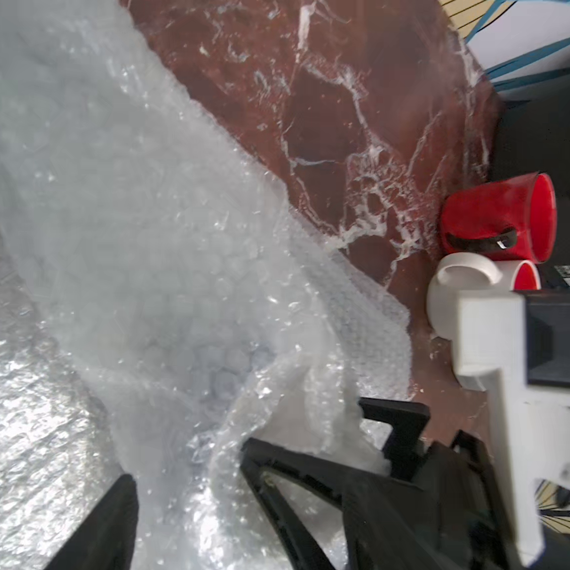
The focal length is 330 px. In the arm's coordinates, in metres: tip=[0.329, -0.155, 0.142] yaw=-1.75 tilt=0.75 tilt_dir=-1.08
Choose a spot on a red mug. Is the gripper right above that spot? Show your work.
Red mug: pixel (497, 218)
Going straight down, the gripper lands at: (114, 384)
Gap right in the picture ≈ 0.358 m
Gap up in the picture ≈ 0.117 m
Picture right, in the arm's axes = (cos(yaw), sin(yaw)) = (cos(-1.75), sin(-1.75)) = (-0.178, -0.984)
Picture up, in the arm's axes = (-sin(yaw), cos(yaw)) = (0.984, -0.178)
Move = gap right × picture right + gap up × picture up = 0.358 × (-0.178, -0.984) + 0.117 × (0.984, -0.178) = (0.051, -0.373) m
New position = tip + move = (0.329, -0.155) + (0.051, -0.373) = (0.380, -0.528) m
Distance to move = √(0.051² + (-0.373)²) = 0.376 m
Lined up (within 0.02 m)? 0.376 ≥ 0.02, so no
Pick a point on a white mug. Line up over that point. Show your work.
White mug: pixel (467, 270)
Going straight down, the gripper lands at: (114, 384)
Gap right in the picture ≈ 0.337 m
Gap up in the picture ≈ 0.068 m
Picture right, in the arm's axes = (cos(yaw), sin(yaw)) = (cos(-1.75), sin(-1.75)) = (-0.178, -0.984)
Picture up, in the arm's axes = (-sin(yaw), cos(yaw)) = (0.984, -0.178)
Move = gap right × picture right + gap up × picture up = 0.337 × (-0.178, -0.984) + 0.068 × (0.984, -0.178) = (0.007, -0.344) m
New position = tip + move = (0.329, -0.155) + (0.007, -0.344) = (0.336, -0.499) m
Distance to move = √(0.007² + (-0.344)²) = 0.344 m
Already lined up (within 0.02 m)? 0.344 ≥ 0.02, so no
